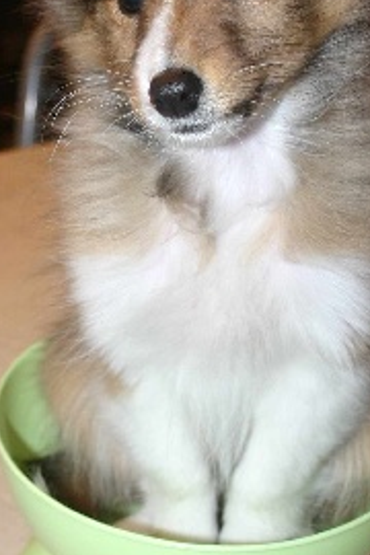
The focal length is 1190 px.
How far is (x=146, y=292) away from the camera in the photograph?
109 centimetres

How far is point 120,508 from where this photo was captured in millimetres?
1311

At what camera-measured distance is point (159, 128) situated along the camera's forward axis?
0.98m

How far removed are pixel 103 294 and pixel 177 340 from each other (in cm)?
8

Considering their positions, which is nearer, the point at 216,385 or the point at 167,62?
the point at 167,62

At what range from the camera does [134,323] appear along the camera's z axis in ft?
3.60

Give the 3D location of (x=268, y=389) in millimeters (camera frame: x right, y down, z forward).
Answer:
(79, 106, 1134)

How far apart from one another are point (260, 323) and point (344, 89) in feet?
0.74

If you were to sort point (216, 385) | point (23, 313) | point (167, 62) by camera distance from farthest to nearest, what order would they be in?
1. point (23, 313)
2. point (216, 385)
3. point (167, 62)

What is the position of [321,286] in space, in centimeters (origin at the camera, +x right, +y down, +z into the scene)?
(12, 1, 107)

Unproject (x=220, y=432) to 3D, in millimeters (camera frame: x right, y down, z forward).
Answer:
(36, 157, 1211)

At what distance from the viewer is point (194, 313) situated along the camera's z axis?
1.08 meters

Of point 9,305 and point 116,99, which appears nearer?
point 116,99

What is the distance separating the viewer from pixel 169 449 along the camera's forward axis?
3.86 ft

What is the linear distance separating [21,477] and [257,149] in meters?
0.36

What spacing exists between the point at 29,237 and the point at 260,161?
76cm

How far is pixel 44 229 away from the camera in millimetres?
1401

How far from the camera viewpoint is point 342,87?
1.08 m

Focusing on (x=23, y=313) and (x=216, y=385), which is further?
(x=23, y=313)

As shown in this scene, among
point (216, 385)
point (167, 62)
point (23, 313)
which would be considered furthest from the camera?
point (23, 313)

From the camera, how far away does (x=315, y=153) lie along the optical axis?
109 centimetres

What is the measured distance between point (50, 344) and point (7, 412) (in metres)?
0.09

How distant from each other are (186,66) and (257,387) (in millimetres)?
339
